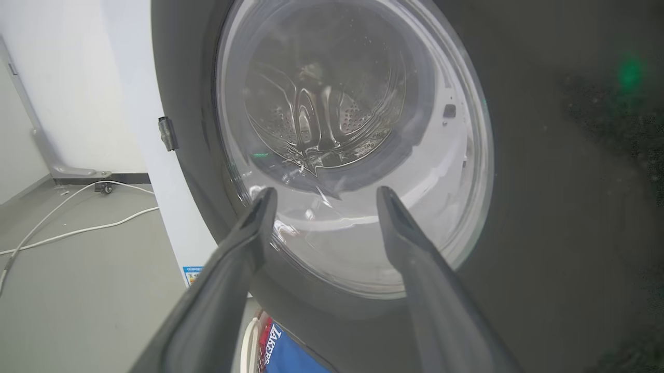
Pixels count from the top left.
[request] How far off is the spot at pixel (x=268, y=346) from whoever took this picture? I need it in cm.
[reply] 42.2 centimetres
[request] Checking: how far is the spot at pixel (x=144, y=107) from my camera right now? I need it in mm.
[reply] 354 millimetres
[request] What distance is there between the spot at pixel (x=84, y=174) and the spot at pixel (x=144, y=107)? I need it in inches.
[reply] 36.6 inches
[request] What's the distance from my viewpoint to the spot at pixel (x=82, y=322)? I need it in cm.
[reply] 55.2 centimetres
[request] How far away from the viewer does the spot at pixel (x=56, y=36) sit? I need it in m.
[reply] 0.736 metres
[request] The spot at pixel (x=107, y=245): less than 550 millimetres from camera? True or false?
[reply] False
